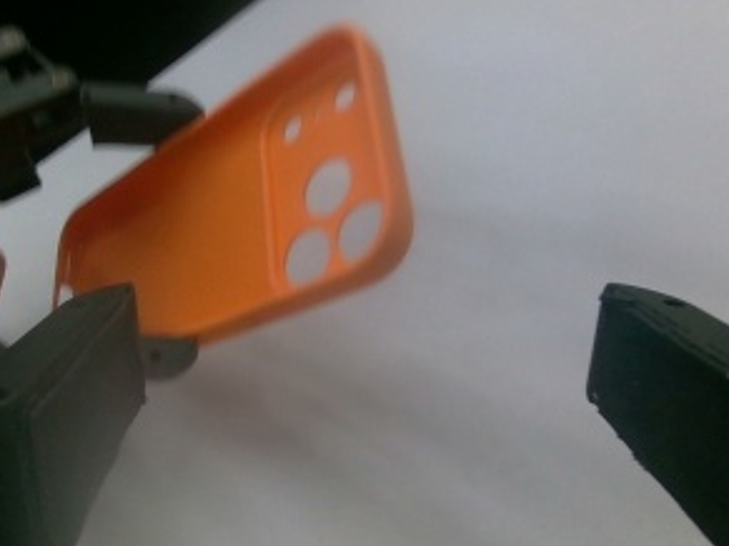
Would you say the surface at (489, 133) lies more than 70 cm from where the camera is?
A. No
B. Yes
A

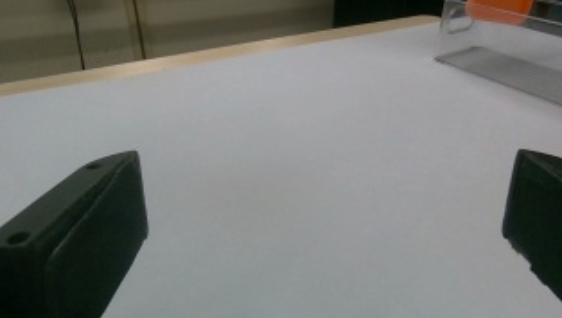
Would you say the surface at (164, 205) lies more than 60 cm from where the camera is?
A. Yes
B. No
B

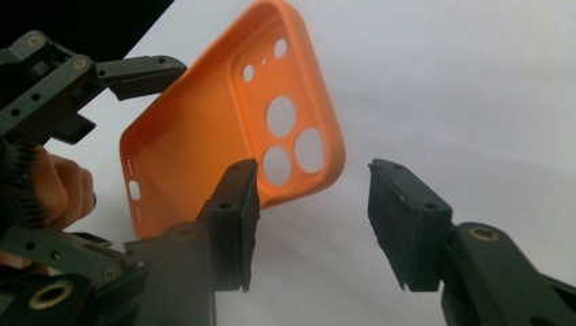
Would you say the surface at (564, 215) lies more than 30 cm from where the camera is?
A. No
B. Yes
A

